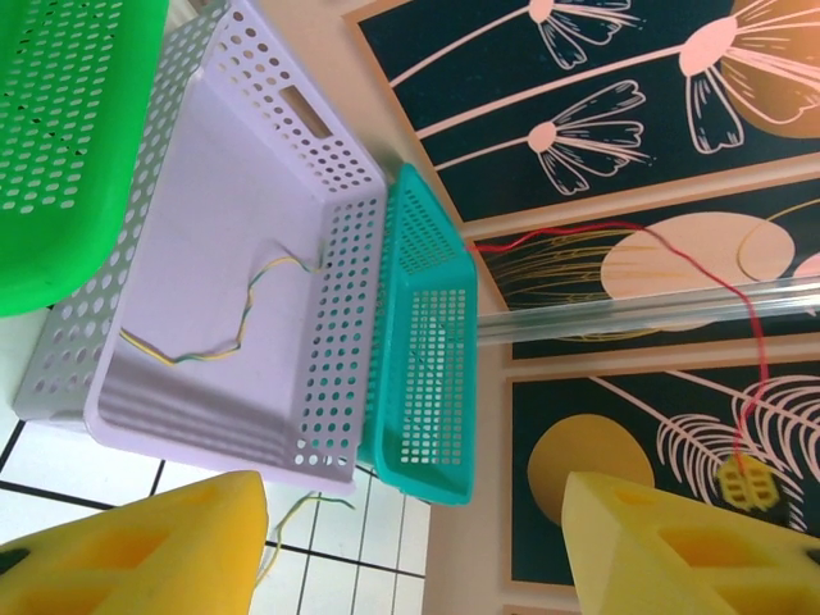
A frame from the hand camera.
**Question:** Project the fingertip-to-green basket located at (78, 58) vector onto the approach axis: how long is it?
**Answer:** 22.9 centimetres.

**Question:** To line the hand up with the green basket located at (78, 58), how far left or right, and how far up or down?
**Answer:** Left 17.8 centimetres, up 7.4 centimetres.

